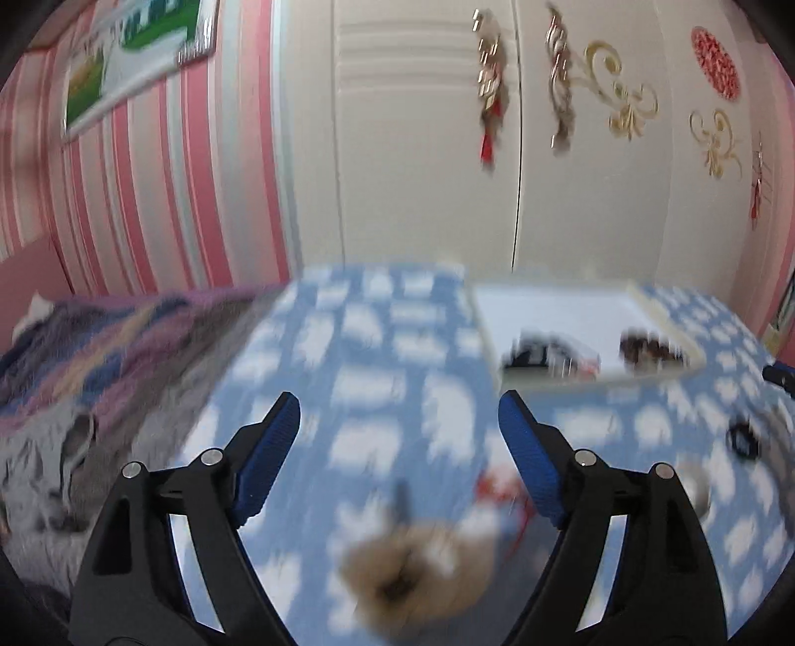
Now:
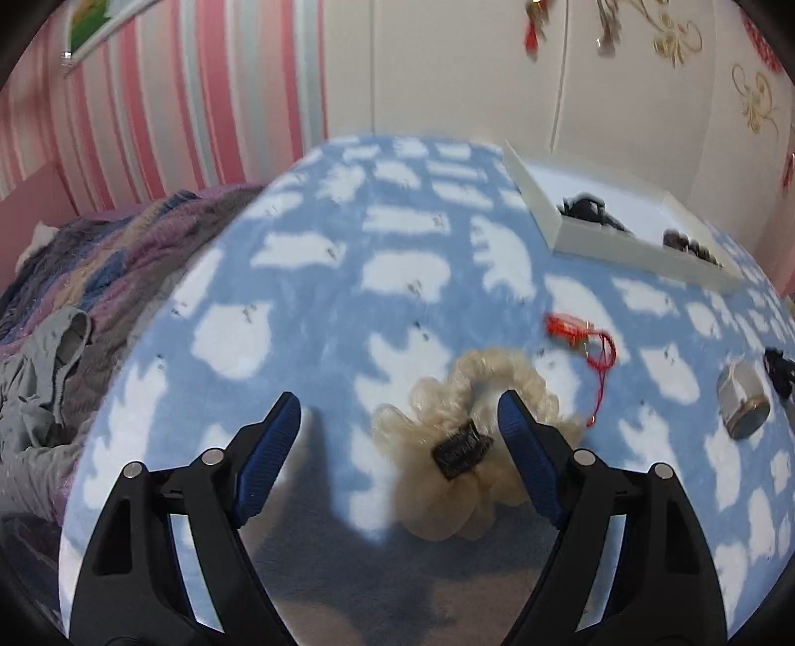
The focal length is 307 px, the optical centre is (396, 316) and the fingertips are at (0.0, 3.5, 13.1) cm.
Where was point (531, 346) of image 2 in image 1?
[462, 509]
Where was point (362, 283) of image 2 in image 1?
[329, 464]
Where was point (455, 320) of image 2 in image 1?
[401, 494]
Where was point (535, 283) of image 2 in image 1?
[475, 443]
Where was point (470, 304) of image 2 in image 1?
[415, 477]
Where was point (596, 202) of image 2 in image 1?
[542, 345]
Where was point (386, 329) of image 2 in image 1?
[348, 502]
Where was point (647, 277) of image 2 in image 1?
[596, 399]
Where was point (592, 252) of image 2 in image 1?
[536, 395]
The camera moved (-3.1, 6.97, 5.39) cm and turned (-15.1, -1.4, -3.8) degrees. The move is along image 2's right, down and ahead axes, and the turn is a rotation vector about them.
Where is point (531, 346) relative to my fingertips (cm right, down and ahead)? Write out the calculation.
Same point in image 1: (462, 509)
Lens distortion: large, but it has little effect on this depth
With the camera's turn undone = (462, 509) rotated by (15.1, 1.4, 3.8) degrees = (453, 414)
Disparity in x = 453 - 531 = -78 px
Pixels from centre = 453 - 396 = 57 px
Depth = (focal length · move right - pixels from centre · move ahead) / disparity = (307 · (-3.1) - 57 · 5.39) / (-78) = (-951.7 - 307.23) / (-78) = -1258.93 / (-78) = 16.1 cm
Right of the camera ≈ 7.7 cm
Down from the camera ≈ 1.7 cm
From the fingertips = (right, down, depth) - fingertips = (7.7, 1.7, 16.1) - (0.0, 3.5, 13.1) = (7.7, -1.8, 3.0) cm
Between the fingers? no
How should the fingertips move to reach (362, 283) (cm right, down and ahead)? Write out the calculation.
Same point in image 1: (329, 464)
Lens distortion: too large to triangulate
Depth ≈ 19.1 cm
Right of the camera = (x - centre x) · depth / focal length = (362 - 396) · 19.1 / 307 = -2.1 cm
Down from the camera = (y - centre y) · depth / focal length = (283 - 316) · 19.1 / 307 = -2.1 cm
From the fingertips = (right, down, depth) - fingertips = (-2.1, -2.1, 19.1) - (0.0, 3.5, 13.1) = (-2.1, -5.6, 6.0) cm
Between the fingers? no
